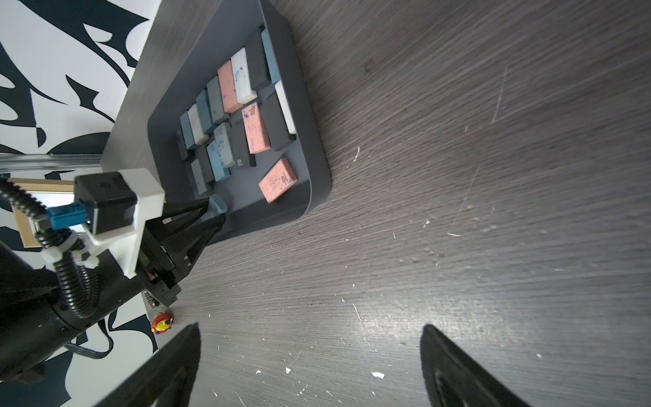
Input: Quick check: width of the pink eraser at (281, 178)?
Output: The pink eraser at (281, 178): about 1.1 inches.
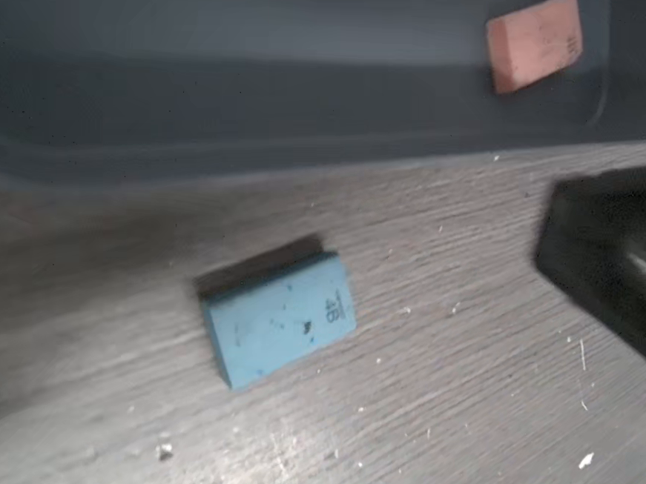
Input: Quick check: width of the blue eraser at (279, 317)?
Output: The blue eraser at (279, 317): about 1.0 inches.
